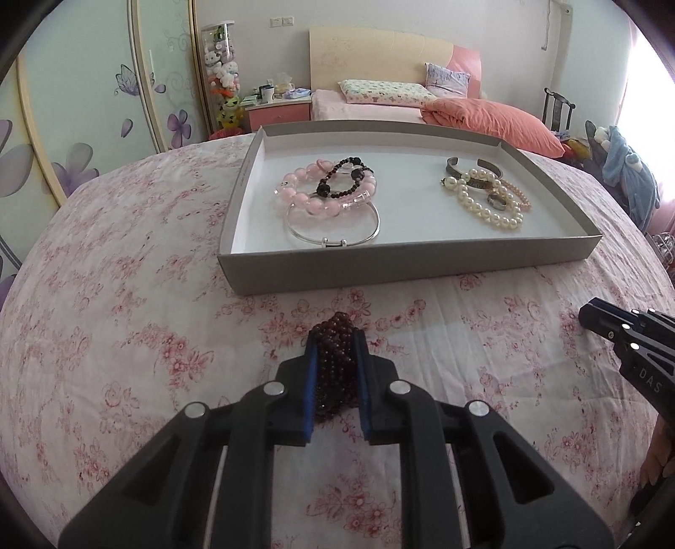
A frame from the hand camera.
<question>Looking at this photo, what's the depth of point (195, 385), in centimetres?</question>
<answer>That's 11.1 centimetres.</answer>
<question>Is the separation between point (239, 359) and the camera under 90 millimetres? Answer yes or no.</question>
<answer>No</answer>
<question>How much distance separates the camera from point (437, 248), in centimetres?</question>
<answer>I'd estimate 13.0 centimetres.</answer>
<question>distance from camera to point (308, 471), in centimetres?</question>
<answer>I'd say 8.8 centimetres.</answer>
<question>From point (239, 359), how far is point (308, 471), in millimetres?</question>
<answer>The distance is about 66 millimetres.</answer>
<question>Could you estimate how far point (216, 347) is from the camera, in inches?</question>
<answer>The camera is 4.9 inches from point (216, 347).</answer>
